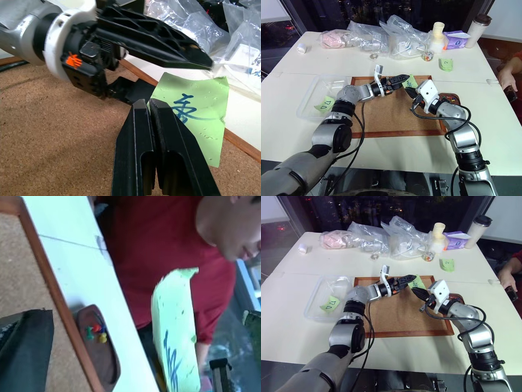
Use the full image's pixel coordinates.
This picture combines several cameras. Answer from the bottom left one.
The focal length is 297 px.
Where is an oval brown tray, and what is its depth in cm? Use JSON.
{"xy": [102, 355], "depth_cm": 31.1}
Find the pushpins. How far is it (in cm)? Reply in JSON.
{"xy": [102, 337], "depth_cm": 32.3}
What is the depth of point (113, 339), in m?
0.446
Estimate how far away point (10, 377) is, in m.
0.065
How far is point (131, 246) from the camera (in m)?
0.807
